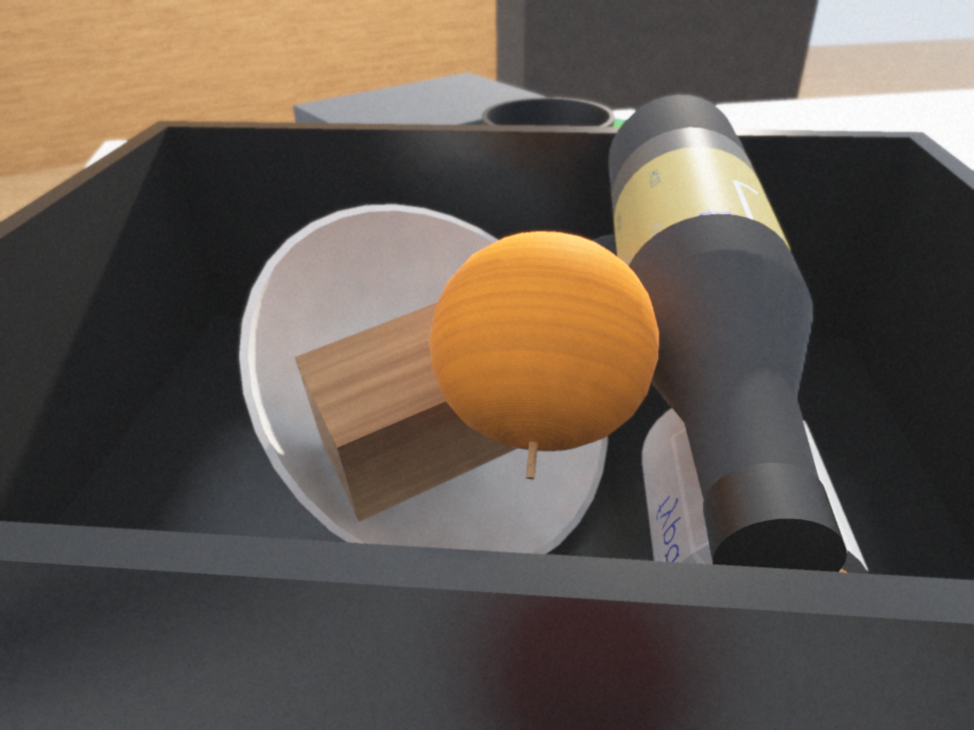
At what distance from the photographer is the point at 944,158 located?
0.339 meters

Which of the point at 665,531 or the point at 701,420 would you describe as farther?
the point at 665,531

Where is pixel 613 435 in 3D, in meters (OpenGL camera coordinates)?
(0.061, -0.034, -0.361)

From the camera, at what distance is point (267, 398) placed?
0.909 feet

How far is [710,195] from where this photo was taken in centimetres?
25.6

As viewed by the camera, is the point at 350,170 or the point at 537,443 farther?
the point at 350,170

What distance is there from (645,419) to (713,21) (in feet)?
4.720

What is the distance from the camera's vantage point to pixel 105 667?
0.168 m

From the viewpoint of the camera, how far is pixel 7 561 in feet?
0.490

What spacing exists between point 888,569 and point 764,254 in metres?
0.150

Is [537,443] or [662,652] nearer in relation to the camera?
[662,652]

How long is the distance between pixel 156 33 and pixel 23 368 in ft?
10.621

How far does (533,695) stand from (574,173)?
290 mm

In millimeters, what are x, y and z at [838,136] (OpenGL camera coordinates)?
(174, 113, -368)

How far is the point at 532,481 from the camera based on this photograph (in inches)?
12.96

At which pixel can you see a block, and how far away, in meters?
[389, 414], 0.241 meters

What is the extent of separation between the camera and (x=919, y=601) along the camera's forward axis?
0.138 m

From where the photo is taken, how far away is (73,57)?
2892 millimetres
